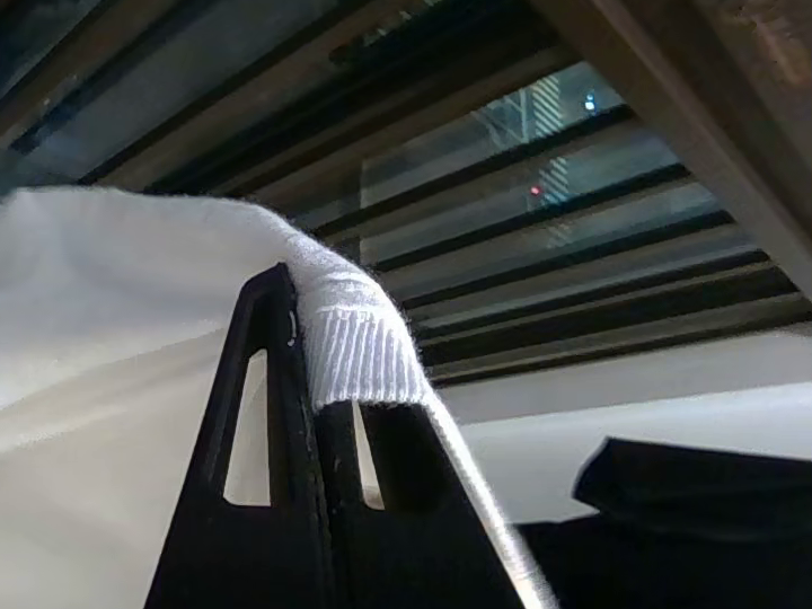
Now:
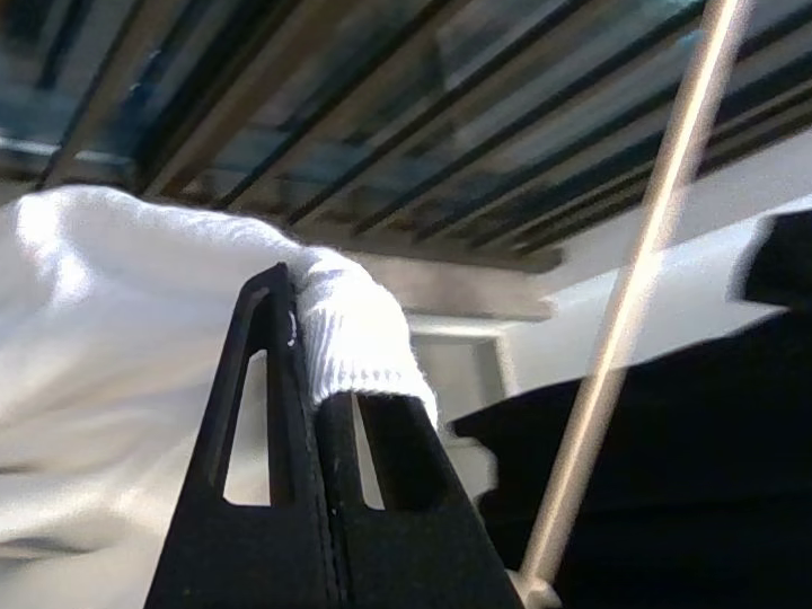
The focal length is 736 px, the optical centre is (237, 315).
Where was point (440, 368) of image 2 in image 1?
hidden
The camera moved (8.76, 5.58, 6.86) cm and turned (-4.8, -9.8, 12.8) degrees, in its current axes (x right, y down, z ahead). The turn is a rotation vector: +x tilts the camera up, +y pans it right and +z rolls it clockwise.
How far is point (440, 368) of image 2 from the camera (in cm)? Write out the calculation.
Match in image 1: hidden, so can't triangulate
Depth by eye ≈ 160.0 cm
